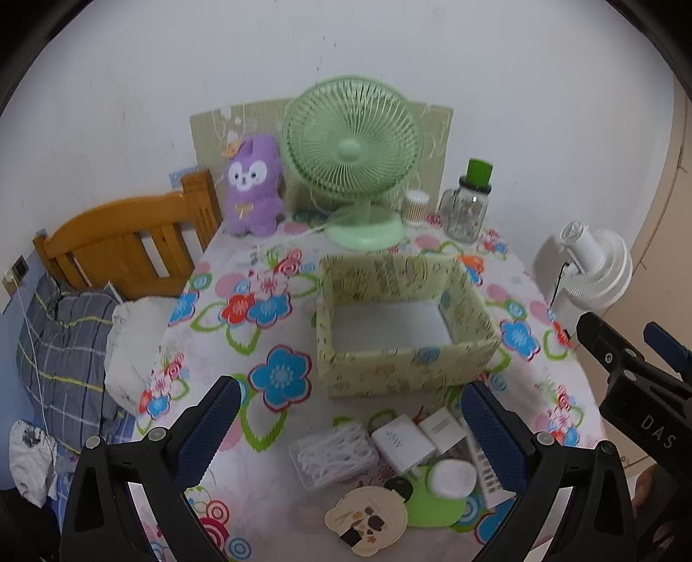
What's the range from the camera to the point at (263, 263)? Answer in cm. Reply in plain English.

I'd say 48.6 cm.

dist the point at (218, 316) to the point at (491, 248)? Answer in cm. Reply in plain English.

Roughly 57.8 cm.

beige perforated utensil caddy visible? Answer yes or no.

No

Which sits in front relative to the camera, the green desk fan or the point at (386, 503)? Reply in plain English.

Going with the point at (386, 503).

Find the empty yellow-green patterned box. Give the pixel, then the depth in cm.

(402, 320), 38.1 cm

